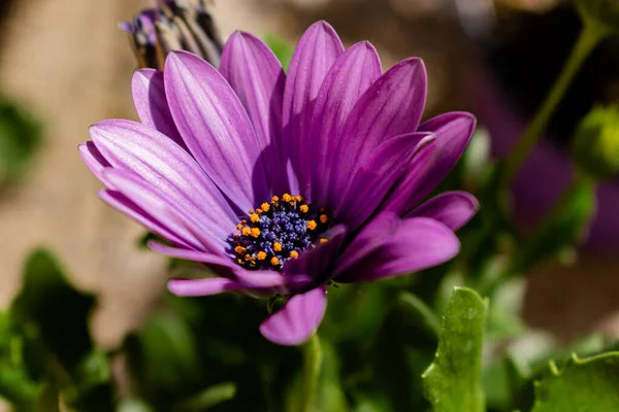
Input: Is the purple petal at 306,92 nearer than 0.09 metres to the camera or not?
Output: no
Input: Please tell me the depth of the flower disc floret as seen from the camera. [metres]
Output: 0.166
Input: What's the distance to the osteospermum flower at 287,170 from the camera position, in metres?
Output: 0.160
